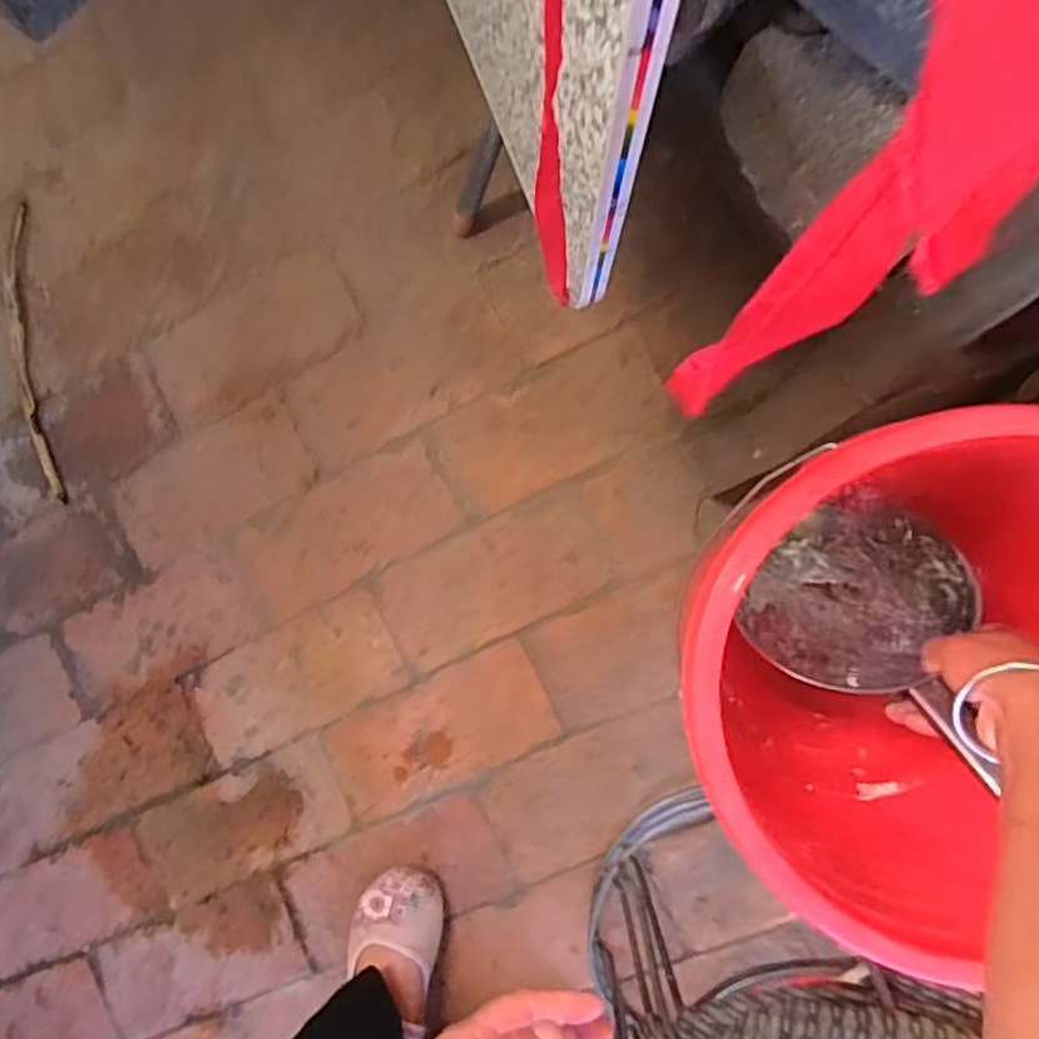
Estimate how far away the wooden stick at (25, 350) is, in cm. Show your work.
Edges: (17, 202), (57, 502)
Real size ≈ 34.2 cm
Size in pixels = √((57 - 17)² + (502 - 202)²) = 303 px
Focal length ≈ 710 px
Depth = focal length × real size / size in pixels = 710 × 34.2 / 303 = 80.1 cm
